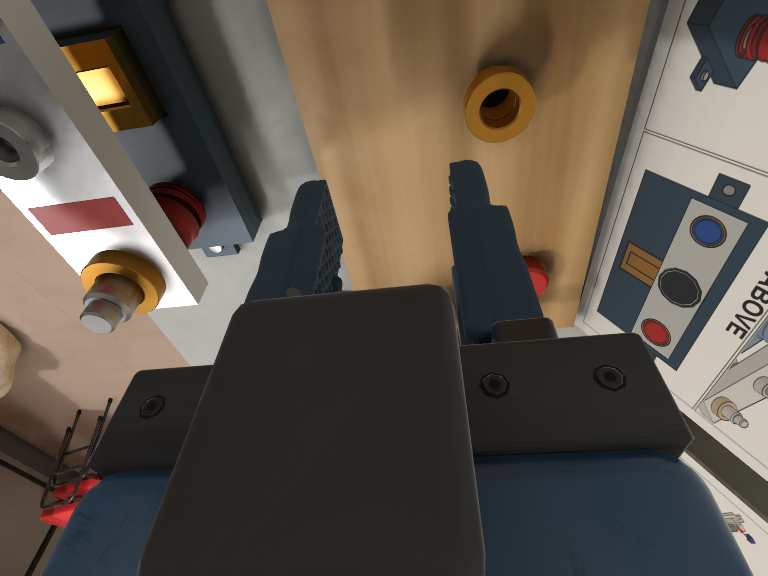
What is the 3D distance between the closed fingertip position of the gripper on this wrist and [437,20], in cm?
8.8

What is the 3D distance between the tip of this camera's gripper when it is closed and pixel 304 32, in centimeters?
9.3

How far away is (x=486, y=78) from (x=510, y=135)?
0.092 feet

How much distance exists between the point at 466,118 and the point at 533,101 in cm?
2.8

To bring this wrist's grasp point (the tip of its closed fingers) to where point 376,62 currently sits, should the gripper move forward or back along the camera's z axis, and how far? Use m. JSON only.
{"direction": "forward", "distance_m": 0.035}

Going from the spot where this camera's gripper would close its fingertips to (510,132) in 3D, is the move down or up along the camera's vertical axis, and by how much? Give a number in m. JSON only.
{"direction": "up", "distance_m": 0.038}

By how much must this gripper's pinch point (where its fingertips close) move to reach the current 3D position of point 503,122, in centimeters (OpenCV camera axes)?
(5.1, -4.3, 3.3)

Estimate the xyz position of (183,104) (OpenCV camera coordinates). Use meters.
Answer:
(-0.096, -0.088, 0.200)

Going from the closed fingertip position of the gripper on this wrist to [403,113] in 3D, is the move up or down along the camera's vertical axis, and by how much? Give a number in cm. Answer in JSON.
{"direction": "up", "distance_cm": 5.5}

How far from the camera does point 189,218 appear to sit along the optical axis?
228 millimetres

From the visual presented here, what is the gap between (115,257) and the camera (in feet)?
0.61

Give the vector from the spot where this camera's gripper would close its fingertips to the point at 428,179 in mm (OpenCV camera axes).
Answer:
(22, -29, 76)

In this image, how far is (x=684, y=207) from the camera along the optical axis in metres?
0.21

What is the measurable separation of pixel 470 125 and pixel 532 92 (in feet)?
0.09

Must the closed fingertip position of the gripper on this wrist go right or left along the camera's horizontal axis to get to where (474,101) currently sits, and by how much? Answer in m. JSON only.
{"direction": "right", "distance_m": 0.035}

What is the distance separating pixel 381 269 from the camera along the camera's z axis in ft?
0.92

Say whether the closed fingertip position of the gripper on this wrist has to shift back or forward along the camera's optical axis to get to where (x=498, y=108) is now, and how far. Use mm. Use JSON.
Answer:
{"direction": "forward", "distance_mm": 44}

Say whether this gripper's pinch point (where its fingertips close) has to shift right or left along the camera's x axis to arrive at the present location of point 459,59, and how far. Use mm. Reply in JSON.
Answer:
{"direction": "right", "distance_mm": 31}

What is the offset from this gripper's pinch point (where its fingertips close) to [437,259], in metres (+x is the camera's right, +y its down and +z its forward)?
(0.032, 0.013, 0.116)
